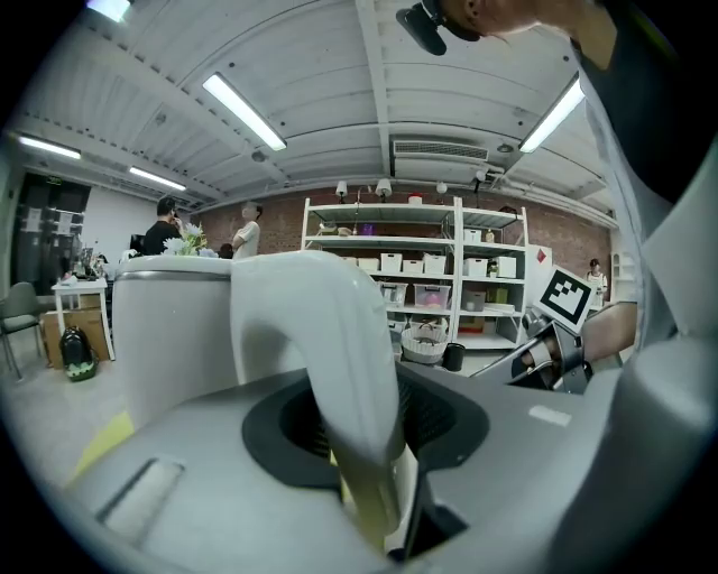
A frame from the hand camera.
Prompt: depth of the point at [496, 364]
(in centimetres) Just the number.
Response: 16.7

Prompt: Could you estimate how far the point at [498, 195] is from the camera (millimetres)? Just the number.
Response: 2191

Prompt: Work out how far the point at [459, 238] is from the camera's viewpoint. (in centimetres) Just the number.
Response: 176.8

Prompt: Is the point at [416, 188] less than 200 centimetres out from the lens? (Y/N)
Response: N

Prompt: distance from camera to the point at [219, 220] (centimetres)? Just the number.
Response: 325.6

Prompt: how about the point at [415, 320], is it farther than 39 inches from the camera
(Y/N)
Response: Y

